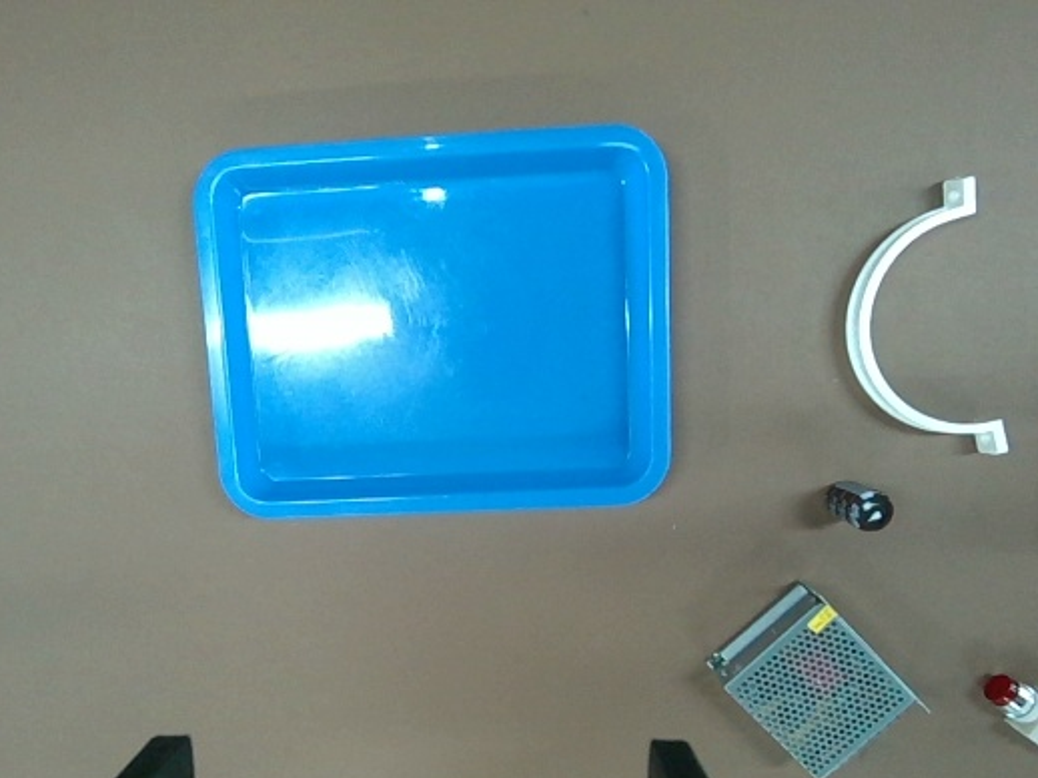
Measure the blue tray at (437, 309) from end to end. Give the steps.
True size ≈ 33.4 cm
Opposite edges: (207, 335), (667, 312)
Size in the image = √((667 - 207)² + (335 - 312)²) = 461 px
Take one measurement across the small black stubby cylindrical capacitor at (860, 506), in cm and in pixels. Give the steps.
True size ≈ 4.6 cm
Opposite edges: (828, 493), (889, 518)
Size in the image = √((889 - 828)² + (518 - 493)²) = 66 px
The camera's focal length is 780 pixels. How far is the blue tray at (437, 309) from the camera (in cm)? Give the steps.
Depth = focal length × true size / size in the image = 780 × 33.4 / 461 = 56.5 cm
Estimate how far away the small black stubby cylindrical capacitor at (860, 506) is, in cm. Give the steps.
Depth = focal length × true size / size in the image = 780 × 4.6 / 66 = 54.4 cm
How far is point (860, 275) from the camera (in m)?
0.561
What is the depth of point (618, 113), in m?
0.557
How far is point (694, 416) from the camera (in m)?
0.590
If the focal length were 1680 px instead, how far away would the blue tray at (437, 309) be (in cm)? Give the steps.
Depth = focal length × true size / size in the image = 1680 × 33.4 / 461 = 121.7 cm
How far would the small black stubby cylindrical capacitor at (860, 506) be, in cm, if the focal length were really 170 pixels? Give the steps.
Depth = focal length × true size / size in the image = 170 × 4.6 / 66 = 11.8 cm
